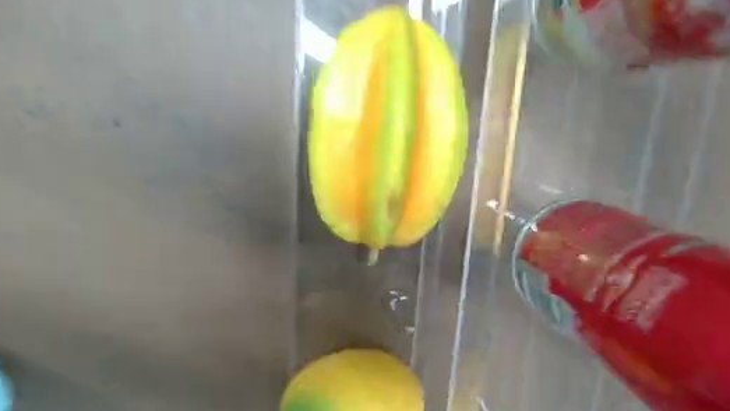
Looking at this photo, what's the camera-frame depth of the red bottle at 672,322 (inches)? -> Around 5.4 in
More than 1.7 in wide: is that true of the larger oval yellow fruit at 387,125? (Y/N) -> Y
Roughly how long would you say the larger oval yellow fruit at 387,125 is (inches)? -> Around 4.0 in
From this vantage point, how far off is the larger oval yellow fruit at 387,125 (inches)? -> Around 8.6 in
